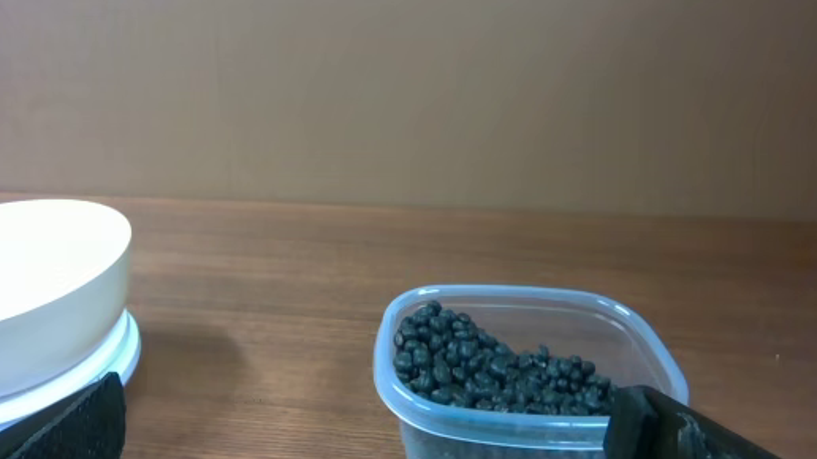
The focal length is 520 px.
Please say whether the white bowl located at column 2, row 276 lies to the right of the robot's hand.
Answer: No
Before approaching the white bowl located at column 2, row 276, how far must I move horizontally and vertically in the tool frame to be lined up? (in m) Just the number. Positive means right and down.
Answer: [-0.278, 0.123]
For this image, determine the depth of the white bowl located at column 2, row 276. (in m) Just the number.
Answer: 0.377
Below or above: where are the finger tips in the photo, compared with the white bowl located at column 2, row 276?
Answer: Below
